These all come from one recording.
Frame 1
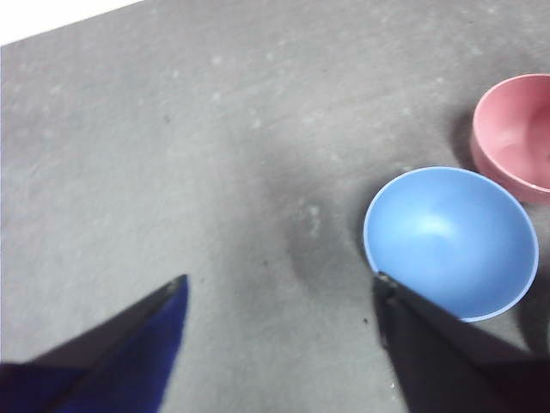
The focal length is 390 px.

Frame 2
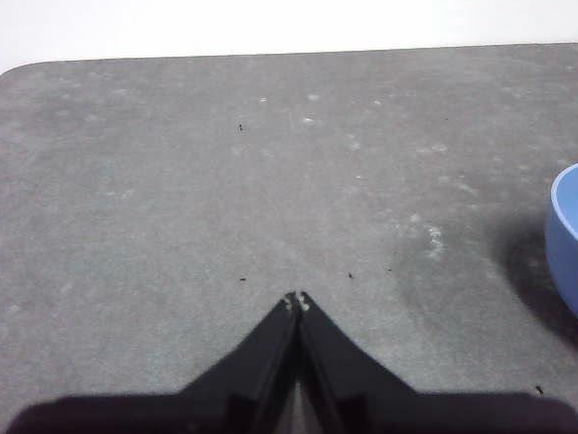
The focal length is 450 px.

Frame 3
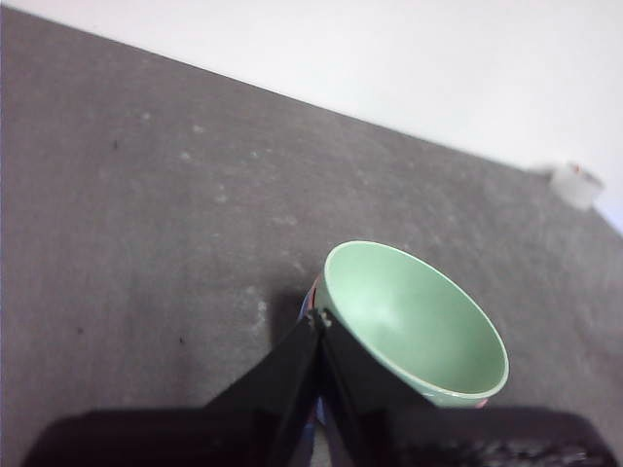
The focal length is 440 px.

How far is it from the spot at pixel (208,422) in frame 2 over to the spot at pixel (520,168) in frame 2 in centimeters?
44.2
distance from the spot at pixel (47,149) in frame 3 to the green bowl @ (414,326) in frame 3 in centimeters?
40.2
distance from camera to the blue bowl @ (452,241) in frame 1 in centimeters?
41.6
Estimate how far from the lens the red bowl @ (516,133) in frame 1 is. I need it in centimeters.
47.8
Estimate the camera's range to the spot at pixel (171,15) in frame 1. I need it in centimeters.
67.1
